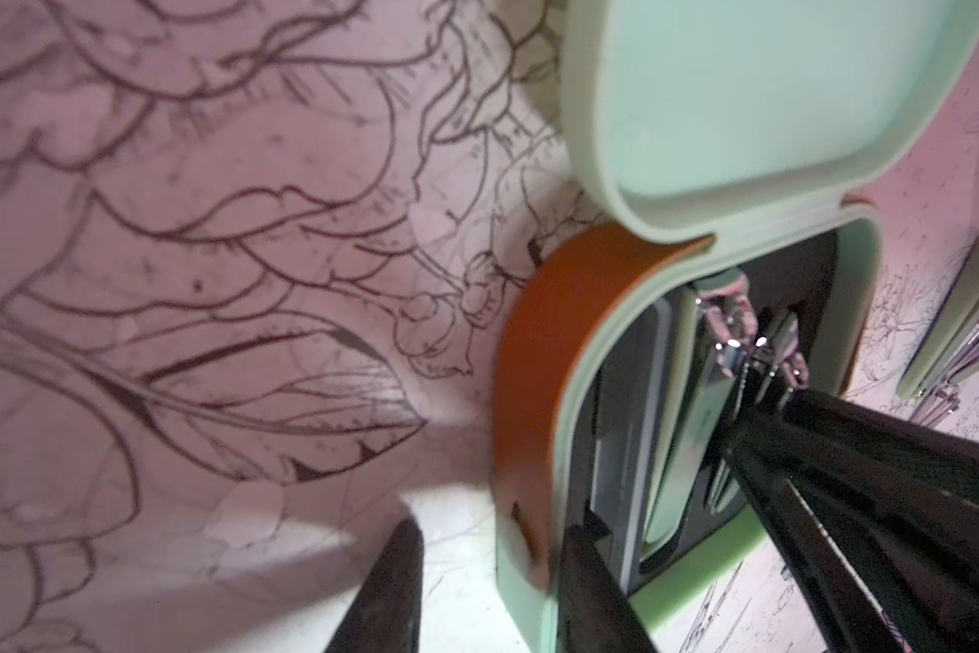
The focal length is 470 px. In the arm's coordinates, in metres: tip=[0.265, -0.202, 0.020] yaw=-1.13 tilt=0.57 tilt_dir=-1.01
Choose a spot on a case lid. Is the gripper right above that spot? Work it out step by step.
Case lid: pixel (782, 5)
Spot straight below the gripper: (491, 550)
Gap right in the picture ≈ 0.039 m
Gap up in the picture ≈ 0.092 m
Picture right, in the arm's axes = (cos(yaw), sin(yaw)) = (cos(-1.13), sin(-1.13)) = (0.427, -0.904)
Picture up, in the arm's axes = (-sin(yaw), cos(yaw)) = (0.904, 0.427)
Move = gap right · picture right + gap up · picture up = 0.039 · (0.427, -0.904) + 0.092 · (0.904, 0.427) = (0.100, 0.004) m
New position = tip + move = (0.265, -0.202) + (0.100, 0.004) = (0.365, -0.198) m
Distance to move = √(0.100² + 0.004²) = 0.100 m
Lined up (within 0.02 m)? 0.100 ≥ 0.02, so no
